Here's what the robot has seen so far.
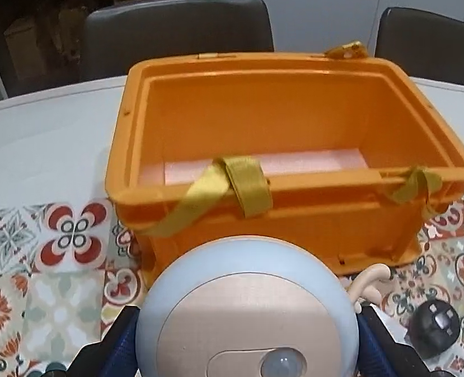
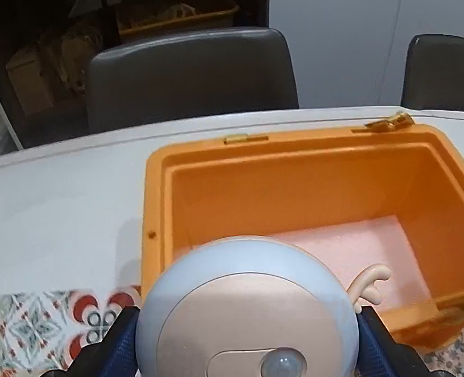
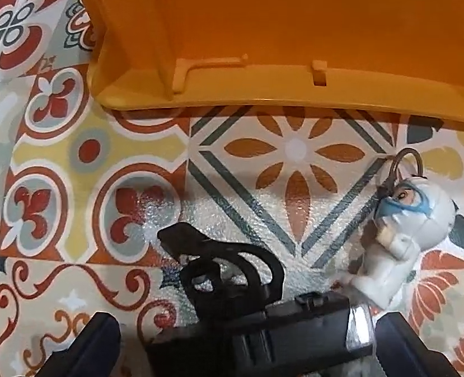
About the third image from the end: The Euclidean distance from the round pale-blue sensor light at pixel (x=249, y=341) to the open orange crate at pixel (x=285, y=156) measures thirty-six centimetres.
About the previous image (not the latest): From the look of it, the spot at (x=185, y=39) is fifty-seven centimetres from the camera.
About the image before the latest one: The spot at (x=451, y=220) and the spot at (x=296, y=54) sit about seventy-four centimetres from each other.
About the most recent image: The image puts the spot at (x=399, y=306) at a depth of twelve centimetres.
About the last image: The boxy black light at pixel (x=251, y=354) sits nine centimetres from the camera.
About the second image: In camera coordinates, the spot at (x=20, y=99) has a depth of one hundred centimetres.
